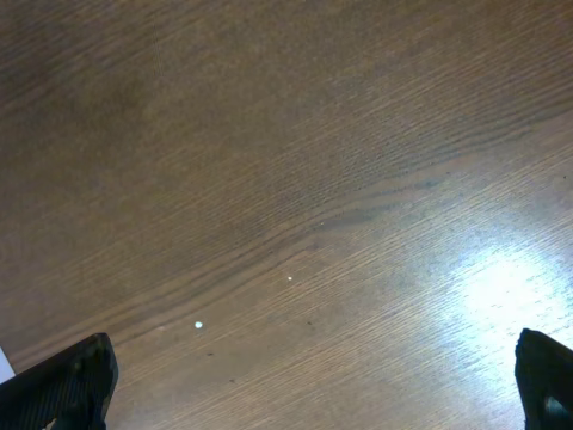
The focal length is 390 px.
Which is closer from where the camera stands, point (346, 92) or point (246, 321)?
point (346, 92)

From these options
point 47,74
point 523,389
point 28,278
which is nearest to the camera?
point 523,389

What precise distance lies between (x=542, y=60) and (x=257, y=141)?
20.4 cm

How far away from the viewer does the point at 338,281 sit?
0.916 ft

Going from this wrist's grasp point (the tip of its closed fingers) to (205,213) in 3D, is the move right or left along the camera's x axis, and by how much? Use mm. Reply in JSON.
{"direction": "left", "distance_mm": 59}

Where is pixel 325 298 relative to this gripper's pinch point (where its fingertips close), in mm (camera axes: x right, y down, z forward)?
(25, 26, 186)

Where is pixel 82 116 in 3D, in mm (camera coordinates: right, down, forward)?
(-133, -65, 258)

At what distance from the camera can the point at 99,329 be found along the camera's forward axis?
0.282 metres

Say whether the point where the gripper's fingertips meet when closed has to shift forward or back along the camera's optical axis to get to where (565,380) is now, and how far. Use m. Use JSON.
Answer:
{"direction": "back", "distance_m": 0.021}

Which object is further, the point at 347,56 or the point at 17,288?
the point at 17,288

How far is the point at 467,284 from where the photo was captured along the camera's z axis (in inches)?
11.09

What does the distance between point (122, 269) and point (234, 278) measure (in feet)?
0.257

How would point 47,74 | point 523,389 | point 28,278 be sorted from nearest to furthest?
1. point 523,389
2. point 47,74
3. point 28,278

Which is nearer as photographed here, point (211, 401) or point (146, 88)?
point (146, 88)

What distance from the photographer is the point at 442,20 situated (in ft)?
0.827

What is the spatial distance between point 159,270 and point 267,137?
4.72 inches

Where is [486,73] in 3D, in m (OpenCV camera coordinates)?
(0.137, -0.097, 0.258)

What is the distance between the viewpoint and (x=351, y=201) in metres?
0.270

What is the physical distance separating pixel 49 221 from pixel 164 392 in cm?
14.7

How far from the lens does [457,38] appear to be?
254 millimetres

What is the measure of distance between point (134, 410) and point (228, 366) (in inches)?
3.10

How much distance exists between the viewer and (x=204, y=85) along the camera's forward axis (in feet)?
0.841

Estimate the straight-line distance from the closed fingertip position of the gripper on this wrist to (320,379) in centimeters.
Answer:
21.7

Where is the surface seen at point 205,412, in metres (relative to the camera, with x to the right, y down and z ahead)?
(-0.061, 0.149, 0.294)

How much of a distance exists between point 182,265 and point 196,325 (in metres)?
0.045

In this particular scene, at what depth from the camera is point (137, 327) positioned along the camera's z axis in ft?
0.926

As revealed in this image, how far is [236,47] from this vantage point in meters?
0.253
